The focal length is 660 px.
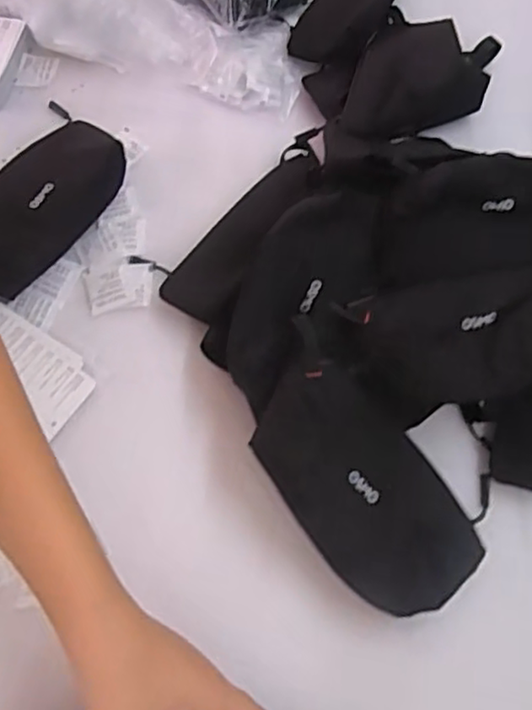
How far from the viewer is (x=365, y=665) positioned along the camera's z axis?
1.696 feet

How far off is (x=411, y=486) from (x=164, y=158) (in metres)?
0.36

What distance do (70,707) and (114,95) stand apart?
1.669 ft

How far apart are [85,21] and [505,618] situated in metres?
0.63

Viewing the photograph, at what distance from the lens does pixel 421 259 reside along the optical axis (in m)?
0.49

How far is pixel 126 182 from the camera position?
24.12 inches

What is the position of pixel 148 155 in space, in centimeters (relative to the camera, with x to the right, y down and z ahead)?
(-11.5, -19.8, 62.0)

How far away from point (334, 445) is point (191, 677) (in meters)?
0.17

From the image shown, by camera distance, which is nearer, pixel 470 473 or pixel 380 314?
pixel 380 314

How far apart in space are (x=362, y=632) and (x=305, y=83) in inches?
18.83

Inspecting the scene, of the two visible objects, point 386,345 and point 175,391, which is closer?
point 386,345

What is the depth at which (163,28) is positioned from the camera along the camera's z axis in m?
0.60

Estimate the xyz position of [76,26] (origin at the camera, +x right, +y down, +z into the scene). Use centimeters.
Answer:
(-19.3, -33.1, 60.9)

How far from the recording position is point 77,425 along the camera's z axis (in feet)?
1.81

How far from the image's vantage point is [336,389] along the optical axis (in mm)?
493

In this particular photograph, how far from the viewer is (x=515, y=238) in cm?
51.1

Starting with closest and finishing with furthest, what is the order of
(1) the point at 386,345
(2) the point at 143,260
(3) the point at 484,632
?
(1) the point at 386,345 → (3) the point at 484,632 → (2) the point at 143,260

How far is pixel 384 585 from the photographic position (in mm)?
500

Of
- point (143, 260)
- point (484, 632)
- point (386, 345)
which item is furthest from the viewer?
point (143, 260)

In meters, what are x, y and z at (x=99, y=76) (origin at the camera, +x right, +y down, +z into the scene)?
(-0.176, -0.293, 0.646)

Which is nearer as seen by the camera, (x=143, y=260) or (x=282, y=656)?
(x=282, y=656)

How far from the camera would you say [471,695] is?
52.4cm

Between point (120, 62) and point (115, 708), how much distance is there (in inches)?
20.97
